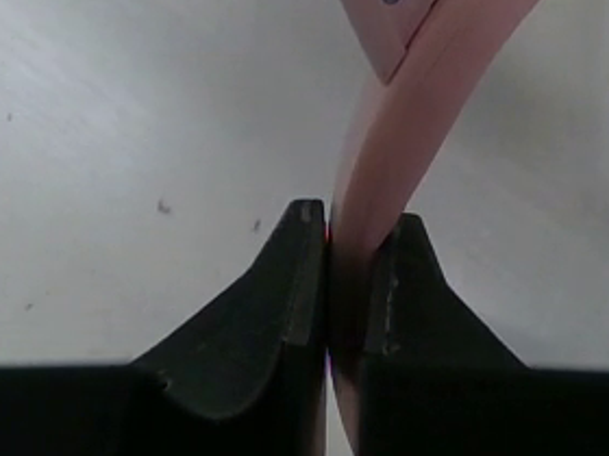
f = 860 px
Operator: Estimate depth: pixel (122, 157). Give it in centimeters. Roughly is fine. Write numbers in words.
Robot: Twenty-three centimetres
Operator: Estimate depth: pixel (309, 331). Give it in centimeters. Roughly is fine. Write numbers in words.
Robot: Nine centimetres
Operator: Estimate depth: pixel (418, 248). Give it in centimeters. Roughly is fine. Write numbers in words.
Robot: Twelve centimetres
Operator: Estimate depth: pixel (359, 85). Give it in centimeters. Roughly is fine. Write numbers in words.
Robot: Twenty-two centimetres
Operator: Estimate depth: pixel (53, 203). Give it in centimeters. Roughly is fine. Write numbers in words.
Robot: Twenty-four centimetres
